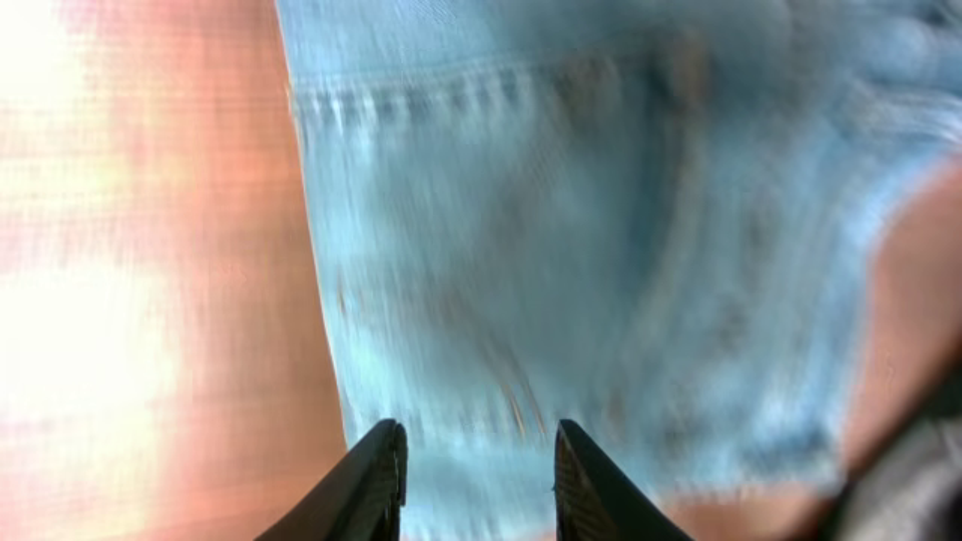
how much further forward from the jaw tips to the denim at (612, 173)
114 mm
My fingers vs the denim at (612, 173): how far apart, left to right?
51 mm right
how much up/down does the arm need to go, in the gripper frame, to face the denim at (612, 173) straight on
24 mm up
